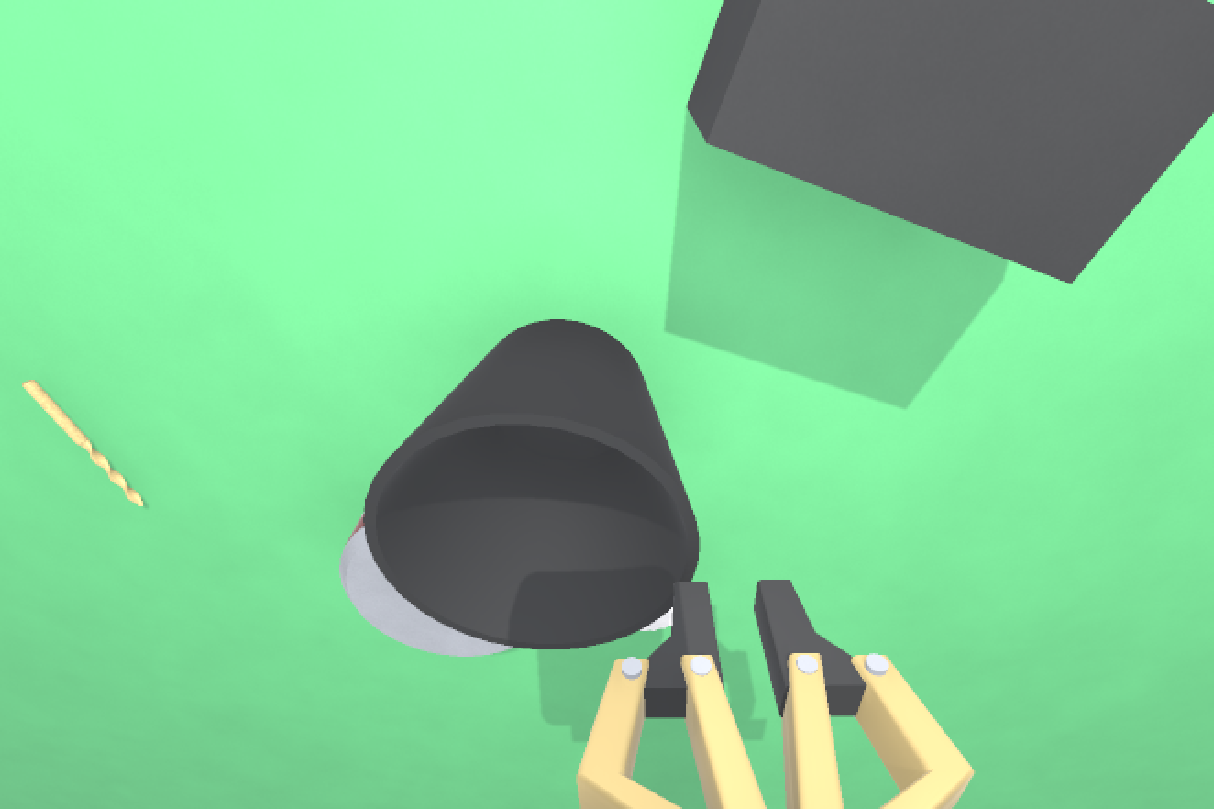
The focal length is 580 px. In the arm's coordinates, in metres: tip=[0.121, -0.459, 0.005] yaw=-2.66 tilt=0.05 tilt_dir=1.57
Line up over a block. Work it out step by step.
Block: at (969, 83)
Where the gripper would land: (703, 425)
Gap right in the picture ≈ 0.036 m
Gap up in the picture ≈ 0.113 m
Picture right, in the arm's axes = (cos(yaw), sin(yaw)) = (cos(-2.66), sin(-2.66)) = (-0.886, -0.463)
Picture up, in the arm's axes = (-sin(yaw), cos(yaw)) = (0.463, -0.886)
Move = gap right × picture right + gap up × picture up = 0.036 × (-0.886, -0.463) + 0.113 × (0.463, -0.886) = (0.020, -0.117) m
Goal = tip + move = (0.121, -0.459) + (0.020, -0.117) = (0.141, -0.576) m
Length of the move = √(0.020² + (-0.117)²) = 0.119 m
Lined up before moving (within 0.02 m)? 0.119 ≥ 0.02, so no
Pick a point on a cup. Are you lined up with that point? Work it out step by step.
Cup: at (538, 498)
Where the gripper would land: (703, 425)
Gap right in the picture ≈ -0.062 m
Gap up in the picture ≈ -0.015 m
Picture right, in the arm's axes = (cos(yaw), sin(yaw)) = (cos(-2.66), sin(-2.66)) = (-0.886, -0.463)
Picture up, in the arm's axes = (-sin(yaw), cos(yaw)) = (0.463, -0.886)
Move = gap right × picture right + gap up × picture up = -0.062 × (-0.886, -0.463) + (-0.015) × (0.463, -0.886) = (0.048, 0.042) m
Goal = tip + move = (0.121, -0.459) + (0.048, 0.042) = (0.169, -0.417) m
Length of the move = √(0.048² + 0.042²) = 0.064 m
Lined up (within 0.02 m)? 0.064 ≥ 0.02, so no
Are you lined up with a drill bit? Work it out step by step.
Drill bit: at (77, 437)
Where the gripper would land: (703, 425)
Gap right in the picture ≈ -0.242 m
Gap up in the picture ≈ 0.000 m
Picture right, in the arm's axes = (cos(yaw), sin(yaw)) = (cos(-2.66), sin(-2.66)) = (-0.886, -0.463)
Picture up, in the arm's axes = (-sin(yaw), cos(yaw)) = (0.463, -0.886)
Move = gap right × picture right + gap up × picture up = -0.242 × (-0.886, -0.463) + 0.000 × (0.463, -0.886) = (0.214, 0.112) m
Goal = tip + move = (0.121, -0.459) + (0.214, 0.112) = (0.335, -0.347) m
Length of the move = √(0.214² + 0.112²) = 0.242 m
Lined up (within 0.02 m)? 0.242 ≥ 0.02, so no
